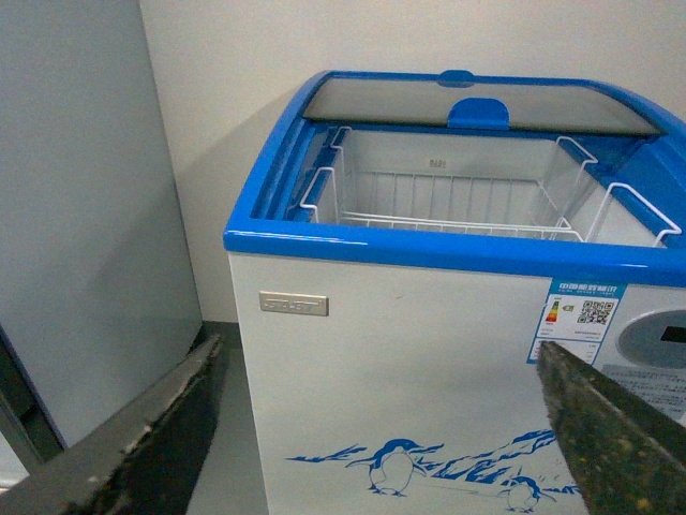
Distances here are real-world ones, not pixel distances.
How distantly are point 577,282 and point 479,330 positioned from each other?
3.84 inches

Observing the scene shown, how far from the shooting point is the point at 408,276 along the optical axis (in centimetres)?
39.4

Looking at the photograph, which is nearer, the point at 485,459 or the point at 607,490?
the point at 607,490

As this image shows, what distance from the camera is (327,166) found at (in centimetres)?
63.2

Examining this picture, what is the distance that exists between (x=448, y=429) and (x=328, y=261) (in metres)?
0.262

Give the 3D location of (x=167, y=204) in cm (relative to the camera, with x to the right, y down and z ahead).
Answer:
(-40.2, -13.7, 98.0)

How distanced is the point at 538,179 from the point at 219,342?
0.905 meters

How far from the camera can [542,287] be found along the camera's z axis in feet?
1.251

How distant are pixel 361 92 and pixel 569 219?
1.342ft

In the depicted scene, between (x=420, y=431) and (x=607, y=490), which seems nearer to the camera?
(x=607, y=490)

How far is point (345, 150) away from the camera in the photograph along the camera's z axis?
76.3 cm

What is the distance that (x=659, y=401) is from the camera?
1.444 feet

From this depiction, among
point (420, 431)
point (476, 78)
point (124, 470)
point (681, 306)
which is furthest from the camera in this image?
point (476, 78)

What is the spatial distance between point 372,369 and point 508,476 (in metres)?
0.248

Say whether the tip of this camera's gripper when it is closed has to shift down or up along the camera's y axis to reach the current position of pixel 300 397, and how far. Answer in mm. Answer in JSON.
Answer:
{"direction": "down", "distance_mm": 136}

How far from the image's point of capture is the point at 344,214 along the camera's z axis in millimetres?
724

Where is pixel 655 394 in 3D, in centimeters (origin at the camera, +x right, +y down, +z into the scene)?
(32.1, 13.4, 43.5)

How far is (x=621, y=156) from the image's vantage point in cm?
61.1

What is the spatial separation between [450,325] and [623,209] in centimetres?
33.8

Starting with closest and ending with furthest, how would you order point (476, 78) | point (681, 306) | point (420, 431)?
point (681, 306), point (420, 431), point (476, 78)

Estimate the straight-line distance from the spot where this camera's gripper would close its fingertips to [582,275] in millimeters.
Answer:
334

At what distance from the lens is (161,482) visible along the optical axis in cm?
7.2

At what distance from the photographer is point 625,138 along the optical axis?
1.997ft

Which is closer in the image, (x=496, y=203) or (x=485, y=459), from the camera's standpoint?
(x=485, y=459)

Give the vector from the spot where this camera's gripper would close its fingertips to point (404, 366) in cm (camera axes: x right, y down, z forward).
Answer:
(5.7, 8.7, 35.3)

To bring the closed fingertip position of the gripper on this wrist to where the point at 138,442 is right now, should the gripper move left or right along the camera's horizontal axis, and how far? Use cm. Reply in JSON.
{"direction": "left", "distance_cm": 4.0}

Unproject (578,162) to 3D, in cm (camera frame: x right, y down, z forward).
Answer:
(39.6, -17.0, 71.4)
